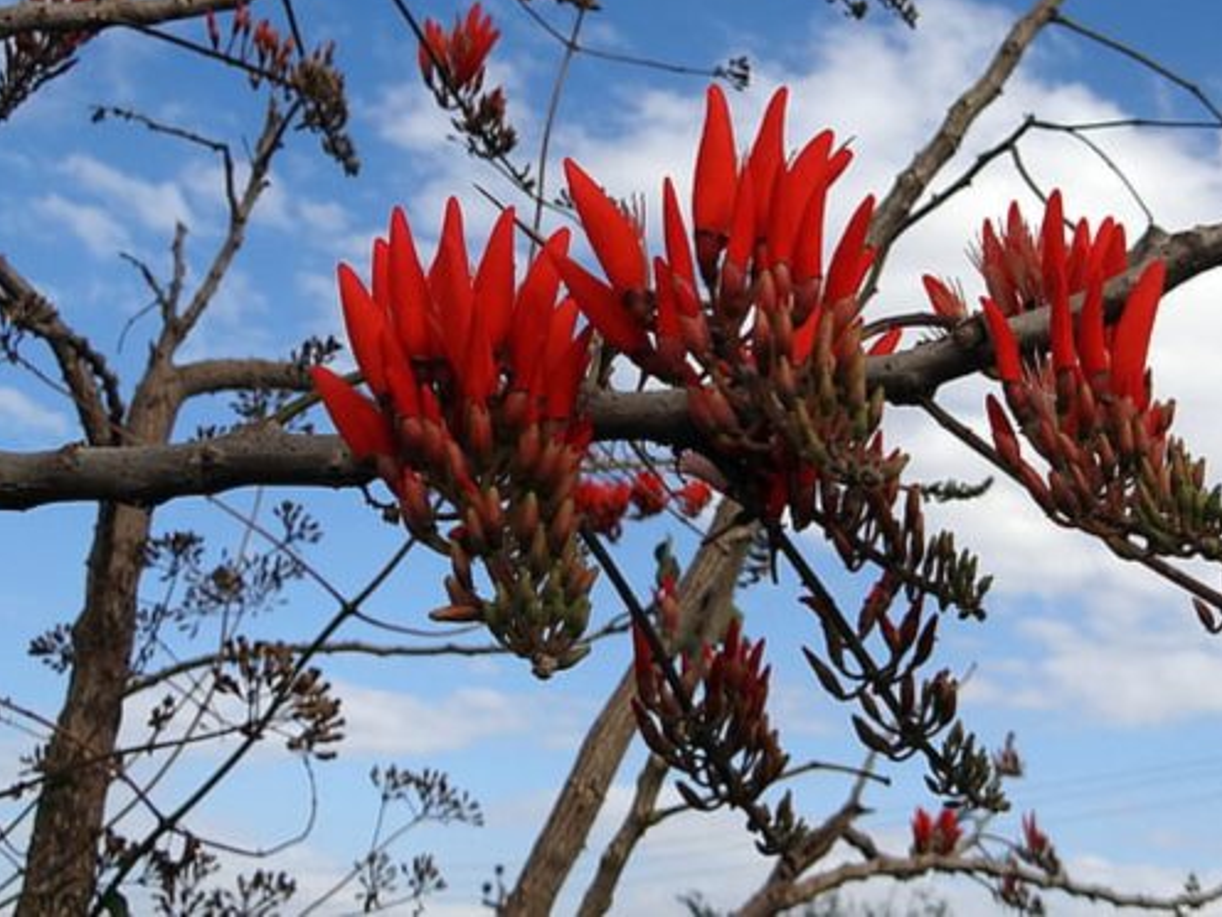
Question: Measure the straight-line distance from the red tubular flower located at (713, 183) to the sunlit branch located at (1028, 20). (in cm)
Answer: 91.8 cm

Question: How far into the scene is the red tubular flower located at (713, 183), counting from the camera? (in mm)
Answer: Approximately 827 mm.

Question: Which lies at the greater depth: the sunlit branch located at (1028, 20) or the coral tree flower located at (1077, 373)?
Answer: It would be the sunlit branch.

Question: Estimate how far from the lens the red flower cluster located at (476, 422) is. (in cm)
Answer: I'd estimate 79.4 cm.

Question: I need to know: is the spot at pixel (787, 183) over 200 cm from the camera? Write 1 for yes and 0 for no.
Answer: 0

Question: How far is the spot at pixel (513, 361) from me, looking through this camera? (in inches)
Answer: Looks like 32.0 in.

